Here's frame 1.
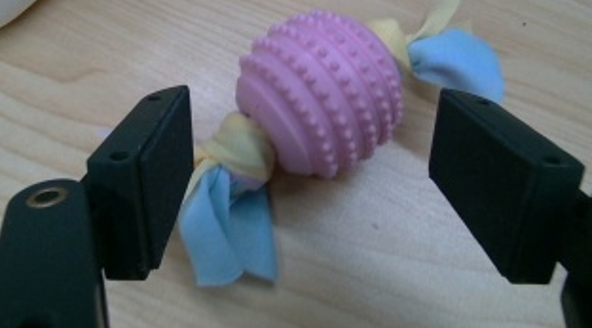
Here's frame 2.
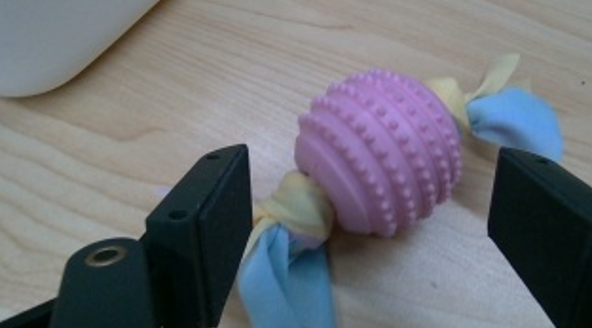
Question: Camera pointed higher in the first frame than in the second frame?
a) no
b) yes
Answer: a)

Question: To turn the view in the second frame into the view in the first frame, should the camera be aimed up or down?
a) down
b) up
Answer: a)

